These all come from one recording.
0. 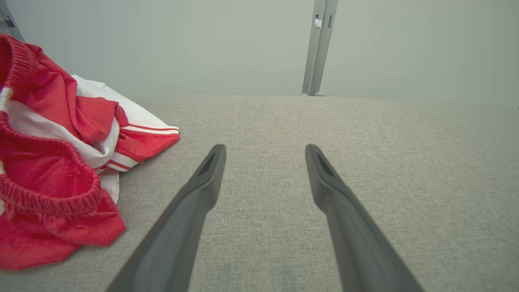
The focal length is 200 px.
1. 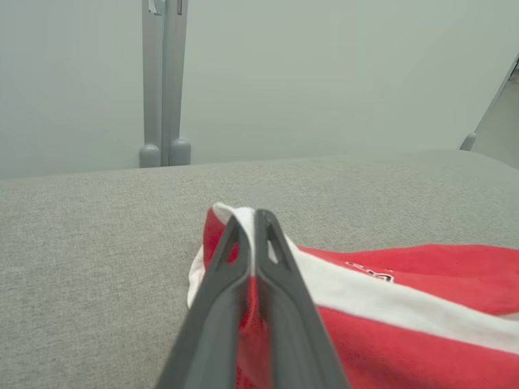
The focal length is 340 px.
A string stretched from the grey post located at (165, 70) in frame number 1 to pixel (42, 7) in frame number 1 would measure 199 millimetres.
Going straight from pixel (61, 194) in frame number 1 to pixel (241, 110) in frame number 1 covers 470 millimetres.
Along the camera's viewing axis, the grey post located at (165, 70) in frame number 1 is 581 millimetres out.
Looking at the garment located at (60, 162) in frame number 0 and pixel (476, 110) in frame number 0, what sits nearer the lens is the garment located at (60, 162) in frame number 0.
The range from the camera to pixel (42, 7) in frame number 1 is 446 millimetres.
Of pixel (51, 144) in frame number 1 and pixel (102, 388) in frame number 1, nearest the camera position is pixel (102, 388) in frame number 1.
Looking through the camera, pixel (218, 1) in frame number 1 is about 555 millimetres away.
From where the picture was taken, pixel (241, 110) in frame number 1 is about 692 millimetres away.
